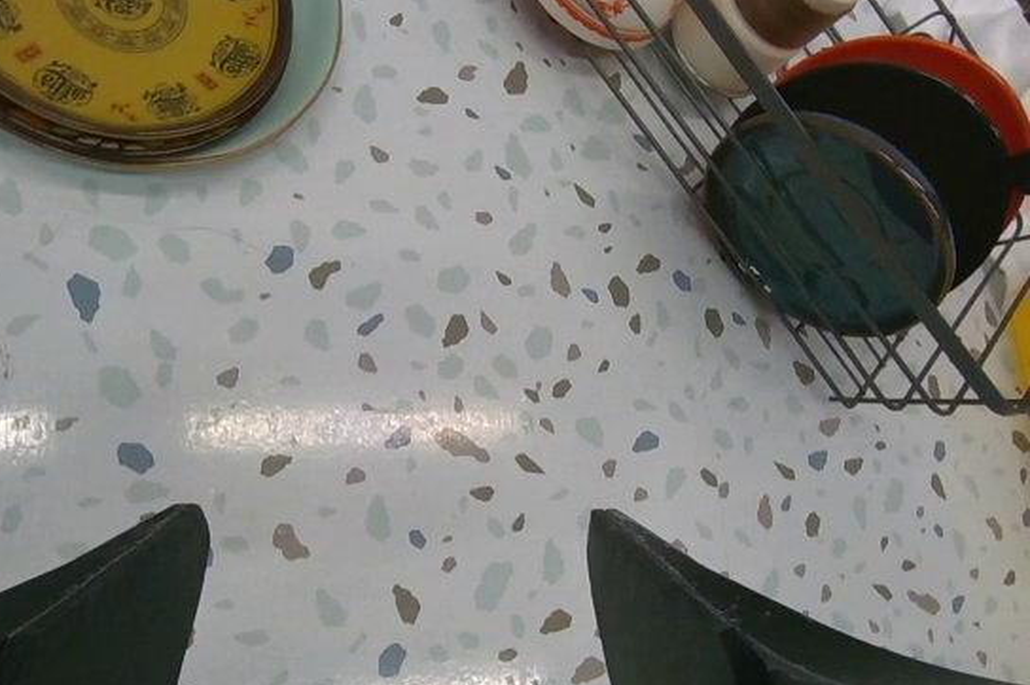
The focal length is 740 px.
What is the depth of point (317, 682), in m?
0.33
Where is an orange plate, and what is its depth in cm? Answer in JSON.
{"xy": [923, 53], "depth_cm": 36.6}
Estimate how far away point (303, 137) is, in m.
0.37
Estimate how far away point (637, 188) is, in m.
0.45
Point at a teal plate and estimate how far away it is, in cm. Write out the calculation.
Position in the image: (822, 294)
Opposite edges: (745, 123), (915, 314)
Apparent size = sqrt((915 - 745)**2 + (314 - 123)**2) = 256 px
Actual size ~ 13.1 cm
Depth = focal length * actual size / apparent size = 740 * 13.1 / 256 = 37.9 cm
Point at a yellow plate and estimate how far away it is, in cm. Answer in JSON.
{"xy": [141, 38], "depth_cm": 32.6}
